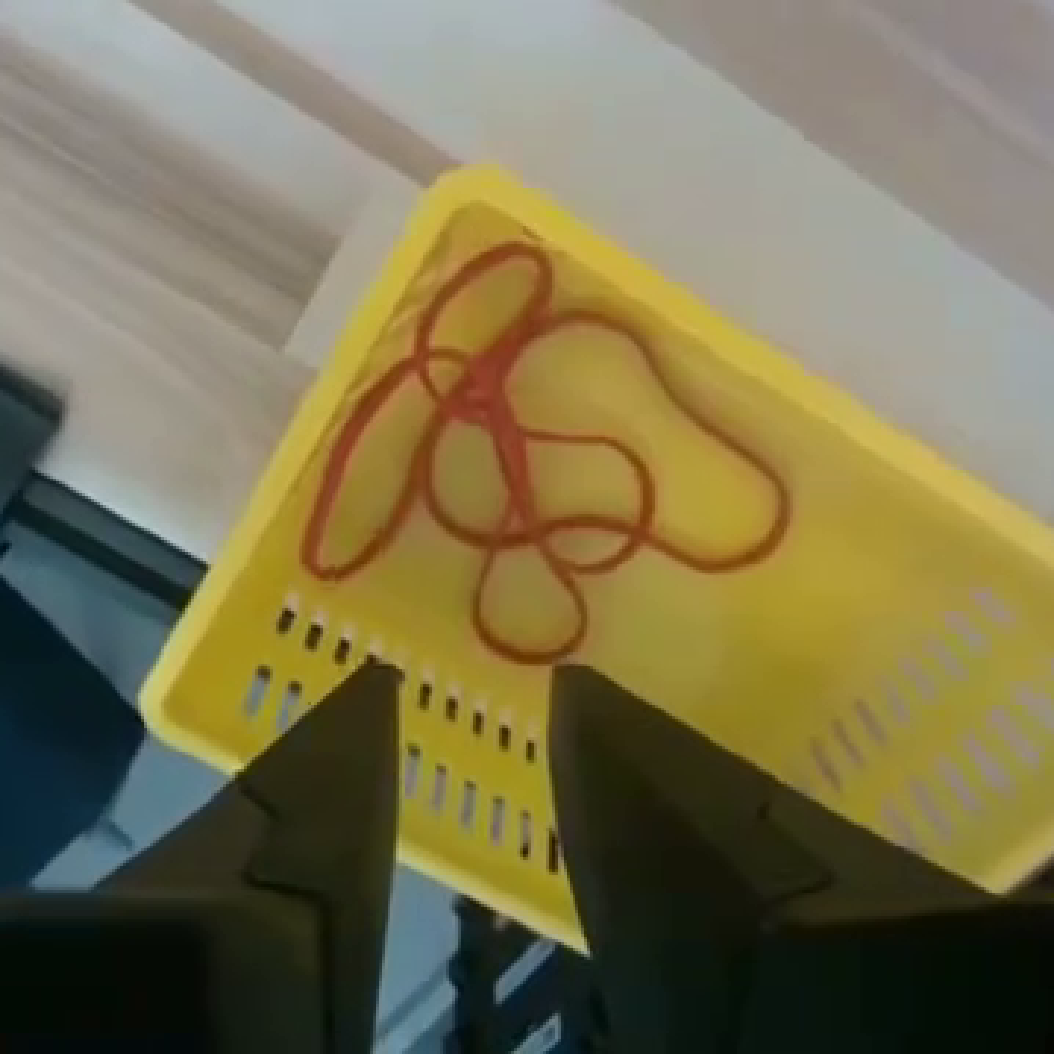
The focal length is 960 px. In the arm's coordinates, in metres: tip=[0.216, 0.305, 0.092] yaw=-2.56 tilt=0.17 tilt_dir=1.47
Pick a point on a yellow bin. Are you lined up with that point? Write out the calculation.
Yellow bin: pixel (920, 659)
Where the gripper would land: (494, 396)
Offset right in the image ≈ 0.096 m
Offset up in the image ≈ -0.054 m
Image right, in the arm's axes = (cos(yaw), sin(yaw)) = (cos(-2.56), sin(-2.56)) = (-0.836, -0.549)
Image up, in the arm's axes = (-sin(yaw), cos(yaw)) = (0.549, -0.836)
Move = offset right * image right + offset up * image up = 0.096 * (-0.836, -0.549) + (-0.054) * (0.549, -0.836) = (-0.110, -0.008) m
Target = tip + move = (0.216, 0.305) + (-0.110, -0.008) = (0.106, 0.297) m
Distance to move = sqrt((-0.110)^2 + (-0.008)^2) = 0.110 m
Lined up (within 0.02 m)? 0.110 >= 0.02, so no
